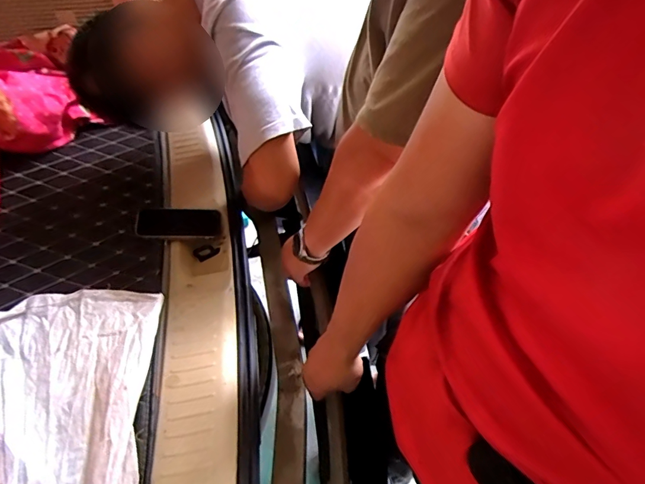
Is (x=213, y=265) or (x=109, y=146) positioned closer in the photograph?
(x=213, y=265)

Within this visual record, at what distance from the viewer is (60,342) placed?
595 mm

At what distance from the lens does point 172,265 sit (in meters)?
0.737

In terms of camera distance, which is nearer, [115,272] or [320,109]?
[115,272]

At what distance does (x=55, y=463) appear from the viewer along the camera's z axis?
0.513 meters

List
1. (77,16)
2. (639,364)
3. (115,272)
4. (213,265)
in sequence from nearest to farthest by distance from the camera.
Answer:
(639,364)
(115,272)
(213,265)
(77,16)

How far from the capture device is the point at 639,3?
0.159 meters

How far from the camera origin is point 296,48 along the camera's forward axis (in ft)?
2.285

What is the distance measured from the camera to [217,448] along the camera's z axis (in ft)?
1.810

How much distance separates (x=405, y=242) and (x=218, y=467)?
0.376m

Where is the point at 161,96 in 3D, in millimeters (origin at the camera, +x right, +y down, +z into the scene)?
(-294, -267, 776)

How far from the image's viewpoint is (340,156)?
53.3cm

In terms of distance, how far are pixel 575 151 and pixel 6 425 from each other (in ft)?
2.191

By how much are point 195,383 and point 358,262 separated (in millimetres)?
319

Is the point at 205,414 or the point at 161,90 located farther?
the point at 161,90

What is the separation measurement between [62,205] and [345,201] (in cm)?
57.1

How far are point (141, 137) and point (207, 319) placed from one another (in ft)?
1.697

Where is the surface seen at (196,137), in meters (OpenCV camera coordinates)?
(-0.290, -0.240, 0.974)

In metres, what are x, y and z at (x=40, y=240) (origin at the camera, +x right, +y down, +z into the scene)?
(-0.487, -0.003, 0.733)

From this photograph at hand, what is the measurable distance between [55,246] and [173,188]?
0.232 metres

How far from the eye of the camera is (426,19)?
394 millimetres

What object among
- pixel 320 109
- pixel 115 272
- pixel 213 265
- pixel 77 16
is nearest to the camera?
pixel 115 272

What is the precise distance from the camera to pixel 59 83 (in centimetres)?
90.1
